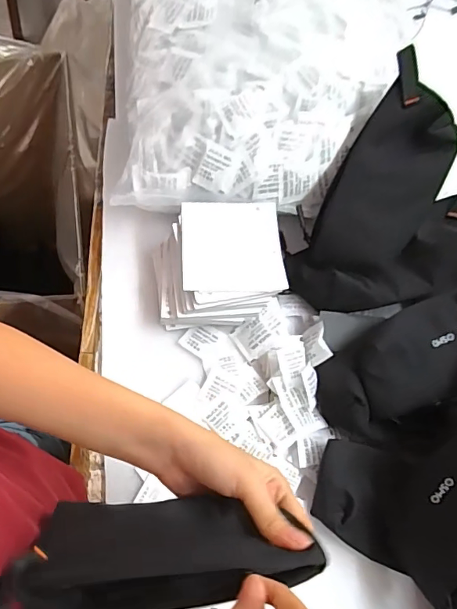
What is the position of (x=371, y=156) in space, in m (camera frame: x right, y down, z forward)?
(0.134, -0.137, 0.565)

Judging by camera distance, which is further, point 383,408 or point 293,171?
point 293,171

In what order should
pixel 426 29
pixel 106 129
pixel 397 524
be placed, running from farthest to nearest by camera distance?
pixel 426 29 → pixel 106 129 → pixel 397 524

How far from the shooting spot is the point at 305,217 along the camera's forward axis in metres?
0.57

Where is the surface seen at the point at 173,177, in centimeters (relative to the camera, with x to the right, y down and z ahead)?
(-7.0, -12.6, 53.9)

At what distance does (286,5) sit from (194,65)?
111mm

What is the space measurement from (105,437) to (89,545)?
0.09 m

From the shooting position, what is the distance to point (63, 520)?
0.933 feet

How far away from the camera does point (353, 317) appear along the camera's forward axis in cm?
54.5

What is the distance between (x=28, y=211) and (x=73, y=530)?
96.8 cm

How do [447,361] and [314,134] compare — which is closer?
[447,361]

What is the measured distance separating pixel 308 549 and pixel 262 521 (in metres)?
0.03

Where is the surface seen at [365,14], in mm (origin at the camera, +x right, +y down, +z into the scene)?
(132, -296, 636)

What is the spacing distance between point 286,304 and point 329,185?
0.433 ft

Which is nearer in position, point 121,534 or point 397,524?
point 121,534

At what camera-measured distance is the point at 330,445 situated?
465 millimetres

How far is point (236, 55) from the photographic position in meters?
0.57

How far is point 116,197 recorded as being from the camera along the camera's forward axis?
0.52 meters

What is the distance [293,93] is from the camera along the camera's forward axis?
56.6 cm

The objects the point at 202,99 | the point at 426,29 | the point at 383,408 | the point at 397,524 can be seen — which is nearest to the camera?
the point at 397,524

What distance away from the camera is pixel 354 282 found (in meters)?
0.53

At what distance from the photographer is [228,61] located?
0.57m

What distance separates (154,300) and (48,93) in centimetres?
59.5
